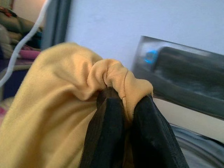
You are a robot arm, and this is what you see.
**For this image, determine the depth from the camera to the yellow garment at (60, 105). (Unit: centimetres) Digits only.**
8.9

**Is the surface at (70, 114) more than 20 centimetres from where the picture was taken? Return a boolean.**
False

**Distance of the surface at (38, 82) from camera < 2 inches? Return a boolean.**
False

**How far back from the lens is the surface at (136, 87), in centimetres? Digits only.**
7.5

